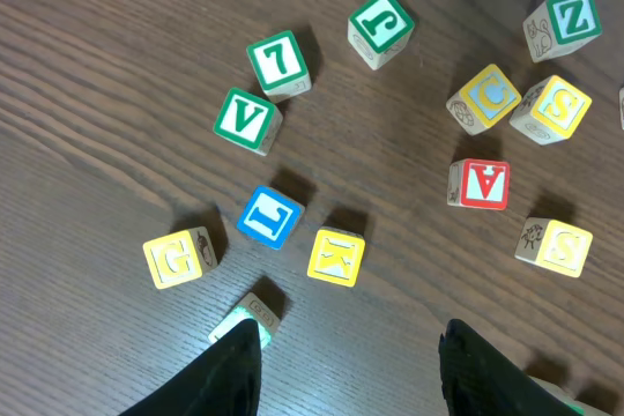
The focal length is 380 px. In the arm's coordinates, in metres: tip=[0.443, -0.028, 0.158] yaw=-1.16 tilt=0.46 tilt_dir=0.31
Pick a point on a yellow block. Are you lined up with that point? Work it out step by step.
Yellow block: at (339, 247)
Going straight down, the gripper lands at: (335, 265)
Error right in the picture ≈ 0.002 m
Error up in the picture ≈ 0.010 m
Picture right, in the arm's axes = (cos(yaw), sin(yaw)) = (cos(-1.16), sin(-1.16)) = (0.399, -0.917)
Picture up, in the arm's axes = (-sin(yaw), cos(yaw)) = (0.917, 0.399)
Move = error right × picture right + error up × picture up = 0.002 × (0.399, -0.917) + 0.010 × (0.917, 0.399) = (0.010, 0.002) m
New position = tip + move = (0.443, -0.028) + (0.010, 0.002) = (0.453, -0.026) m
Distance to move = √(0.010² + 0.002²) = 0.010 m
Lined up (within 0.02 m)? 0.010 < 0.02, so yes
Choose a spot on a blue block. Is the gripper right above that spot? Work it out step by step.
Blue block: at (272, 213)
Going straight down, the gripper lands at: (335, 265)
Error right in the picture ≈ -0.039 m
Error up in the picture ≈ 0.031 m
Picture right, in the arm's axes = (cos(yaw), sin(yaw)) = (cos(-1.16), sin(-1.16)) = (0.399, -0.917)
Picture up, in the arm's axes = (-sin(yaw), cos(yaw)) = (0.917, 0.399)
Move = error right × picture right + error up × picture up = -0.039 × (0.399, -0.917) + 0.031 × (0.917, 0.399) = (0.013, 0.048) m
New position = tip + move = (0.443, -0.028) + (0.013, 0.048) = (0.456, 0.020) m
Distance to move = √(0.013² + 0.048²) = 0.050 m
Lined up (within 0.02 m)? 0.050 ≥ 0.02, so no
